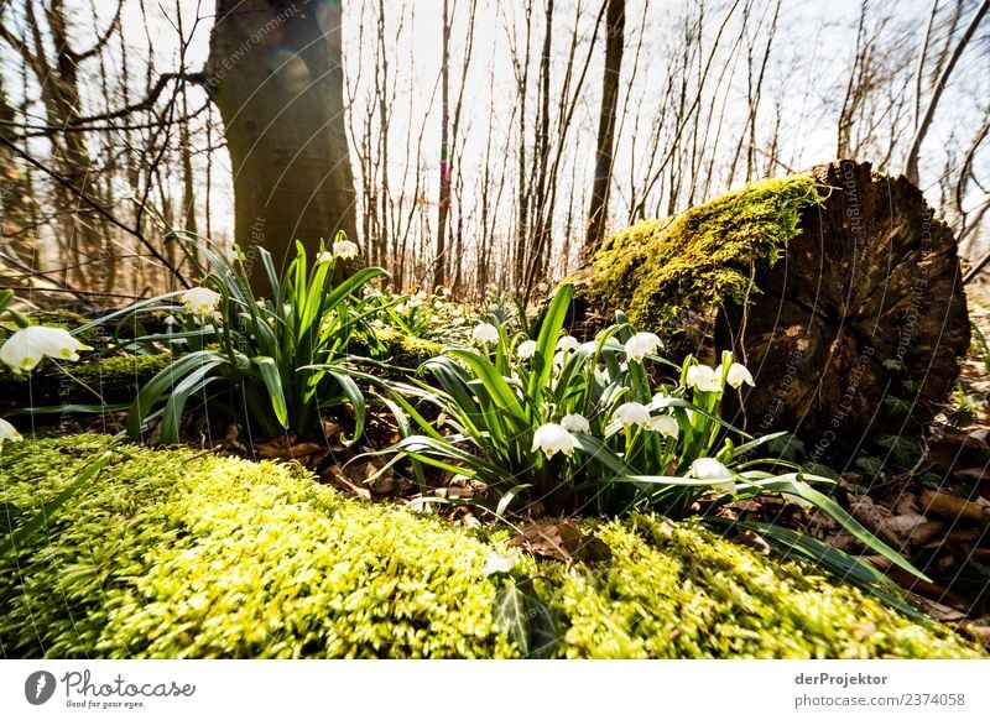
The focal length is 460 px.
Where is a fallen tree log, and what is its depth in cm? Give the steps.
Location: (803, 298)
Endpoints: (595, 254), (967, 335)
Span in pixels = sqrt((967 - 595)^2 + (335 - 254)^2) = 381 px
Actual span ≈ 55.0 cm
Distance = focal length * actual span / span in pixels = 460 * 55.0 / 381 = 66.4 cm
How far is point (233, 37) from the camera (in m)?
0.82
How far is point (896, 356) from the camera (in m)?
0.67
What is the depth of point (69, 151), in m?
0.65
